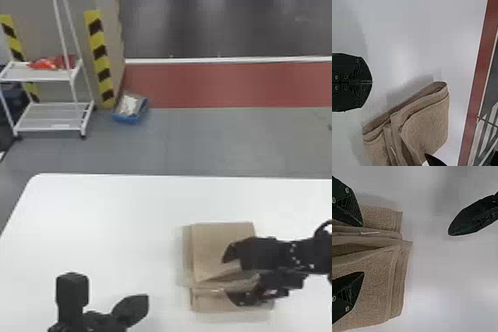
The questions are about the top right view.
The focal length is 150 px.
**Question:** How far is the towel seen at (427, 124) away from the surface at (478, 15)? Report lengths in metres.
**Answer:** 0.325

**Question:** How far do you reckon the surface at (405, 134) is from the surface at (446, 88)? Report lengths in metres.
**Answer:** 0.132

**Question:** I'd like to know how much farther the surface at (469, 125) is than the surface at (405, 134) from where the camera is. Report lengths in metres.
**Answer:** 3.049

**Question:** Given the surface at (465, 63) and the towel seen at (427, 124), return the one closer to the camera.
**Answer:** towel seen at (427, 124)

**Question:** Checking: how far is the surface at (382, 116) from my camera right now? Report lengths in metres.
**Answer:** 0.292

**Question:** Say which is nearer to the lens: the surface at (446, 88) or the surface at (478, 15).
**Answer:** surface at (446, 88)

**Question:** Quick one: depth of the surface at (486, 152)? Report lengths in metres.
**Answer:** 5.990

